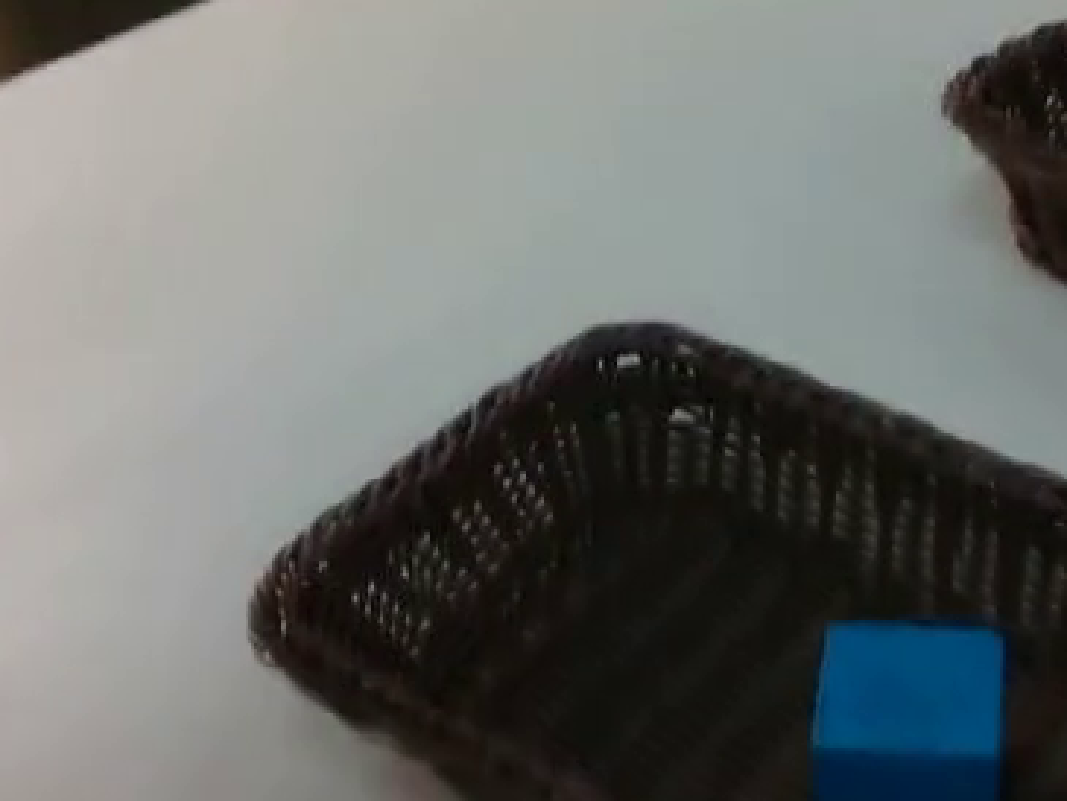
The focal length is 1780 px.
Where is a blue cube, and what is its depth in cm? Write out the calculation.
Location: (910, 694)
Edges: (812, 747), (999, 753)
Size in pixels = √((999 - 812)² + (753 - 747)²) = 187 px
Physical size ≈ 4.8 cm
Depth = focal length · physical size / size in pixels = 1780 · 4.8 / 187 = 45.7 cm
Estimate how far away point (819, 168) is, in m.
0.809
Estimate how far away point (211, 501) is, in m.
0.655
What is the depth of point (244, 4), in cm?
97.5
